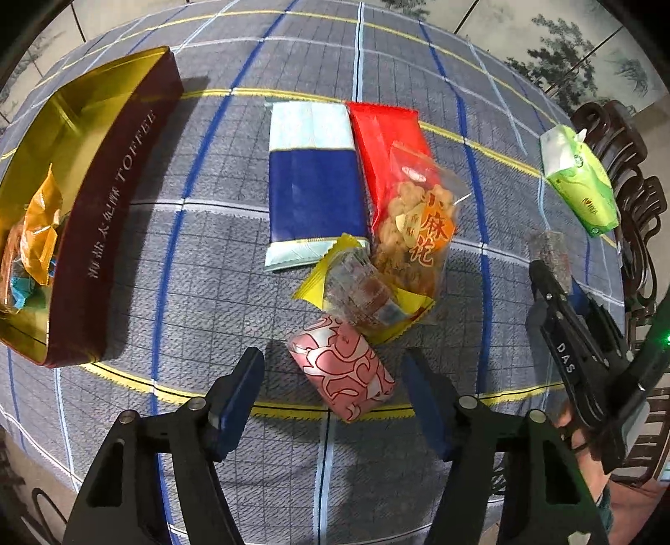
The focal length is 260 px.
distance from camera to the spot at pixel [344, 92]: 17 cm.
the red packet at pixel [385, 134] depth estimate: 15 cm.
nearest to cam (the spot at pixel [344, 284]|the spot at pixel [395, 480]): The spot at pixel [344, 284].
nearer the camera, the yellow-edged packet at pixel [360, 289] or the spot at pixel [438, 197]: The yellow-edged packet at pixel [360, 289].
camera range to the pink patterned snack packet at pixel [342, 369]: 11 cm.
the spot at pixel [323, 222] distance from viewpoint: 13 cm.
